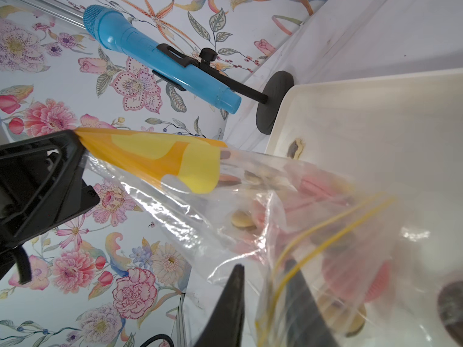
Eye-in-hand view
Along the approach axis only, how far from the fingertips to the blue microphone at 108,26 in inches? 9.8 inches.
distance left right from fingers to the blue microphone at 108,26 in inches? 8.0 inches left.
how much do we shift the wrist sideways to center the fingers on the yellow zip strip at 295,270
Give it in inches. 0.6 inches right.
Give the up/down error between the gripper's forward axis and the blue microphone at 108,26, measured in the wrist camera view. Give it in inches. 4.6 inches up.
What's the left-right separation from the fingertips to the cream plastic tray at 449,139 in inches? 4.4 inches right.
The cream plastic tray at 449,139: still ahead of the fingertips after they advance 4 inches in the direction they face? No.
